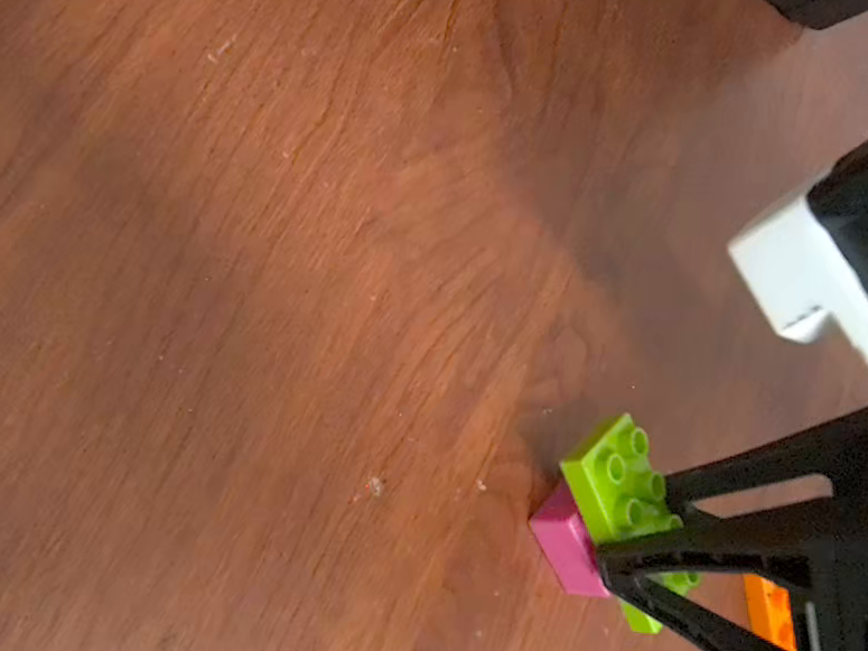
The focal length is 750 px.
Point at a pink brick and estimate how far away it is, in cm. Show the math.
Location: (561, 536)
Opposite edges: (546, 501), (587, 596)
Span in the image = sqrt((587 - 546)**2 + (596 - 501)**2) = 103 px
True span ~ 3.7 cm
Distance = focal length * true span / span in the image = 750 * 3.7 / 103 = 26.9 cm
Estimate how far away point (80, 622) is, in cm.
18.5
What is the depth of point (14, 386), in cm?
18.2
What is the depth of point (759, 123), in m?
0.38
